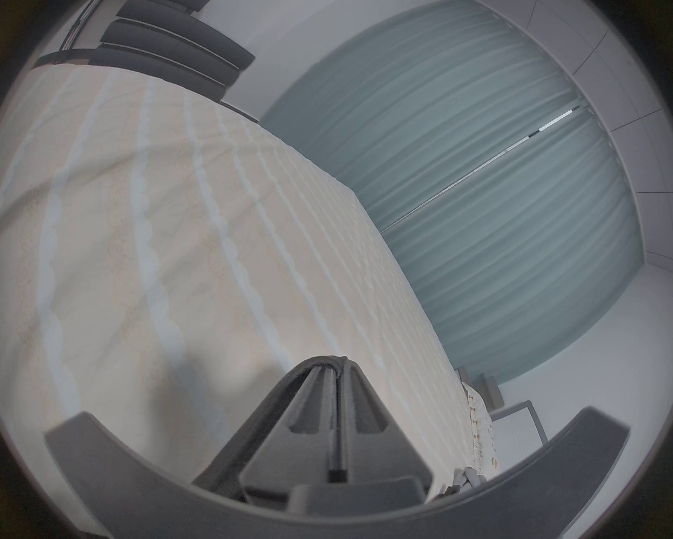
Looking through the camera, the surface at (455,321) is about 46.1 inches away.
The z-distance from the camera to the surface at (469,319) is 44.4 inches.
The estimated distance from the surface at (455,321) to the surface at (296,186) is 54.3 inches.
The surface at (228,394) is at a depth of 3.7 inches.
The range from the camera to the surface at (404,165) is 43.6 inches.
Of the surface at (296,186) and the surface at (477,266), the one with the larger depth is the surface at (477,266).
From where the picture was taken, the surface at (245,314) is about 5.5 inches away.
